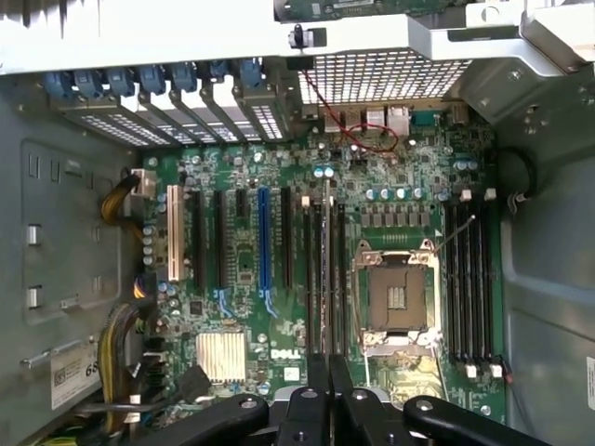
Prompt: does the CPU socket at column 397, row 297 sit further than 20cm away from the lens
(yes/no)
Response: Yes.

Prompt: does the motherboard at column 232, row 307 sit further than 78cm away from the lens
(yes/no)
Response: No.

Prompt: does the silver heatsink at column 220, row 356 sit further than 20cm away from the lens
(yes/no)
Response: Yes.

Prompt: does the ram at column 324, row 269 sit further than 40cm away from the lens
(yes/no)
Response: No.

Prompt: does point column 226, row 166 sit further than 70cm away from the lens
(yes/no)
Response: No.

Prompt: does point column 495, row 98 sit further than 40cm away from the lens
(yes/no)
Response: No.

